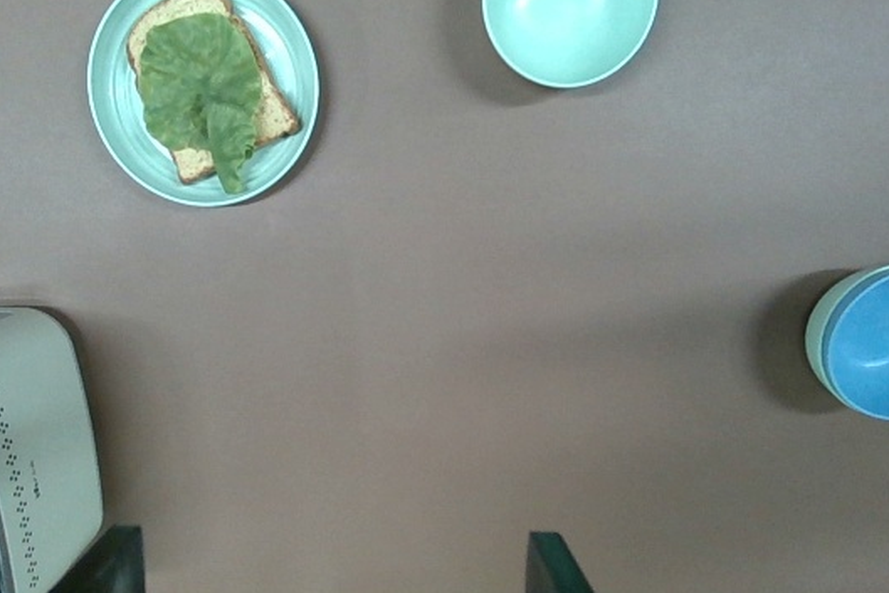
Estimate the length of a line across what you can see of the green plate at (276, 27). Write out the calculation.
Real size ≈ 19.9 cm
Edges: (88, 83), (318, 83)
Apparent size = 318 - 88 = 230 px
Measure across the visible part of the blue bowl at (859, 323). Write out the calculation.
Real size ≈ 11.8 cm
Edges: (857, 272), (857, 410)
Apparent size = 410 - 272 = 138 px
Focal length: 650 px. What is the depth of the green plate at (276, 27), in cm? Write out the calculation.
Depth = focal length · real size / apparent size = 650 · 19.9 / 230 = 56.2 cm
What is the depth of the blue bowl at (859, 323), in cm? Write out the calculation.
Depth = focal length · real size / apparent size = 650 · 11.8 / 138 = 55.6 cm
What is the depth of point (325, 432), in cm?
63.9
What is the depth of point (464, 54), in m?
0.562
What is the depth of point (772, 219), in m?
0.581
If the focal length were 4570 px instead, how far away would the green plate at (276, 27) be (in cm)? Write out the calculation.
Depth = focal length · real size / apparent size = 4570 · 19.9 / 230 = 395.4 cm
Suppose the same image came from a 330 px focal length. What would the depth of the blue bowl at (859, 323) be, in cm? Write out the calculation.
Depth = focal length · real size / apparent size = 330 · 11.8 / 138 = 28.2 cm
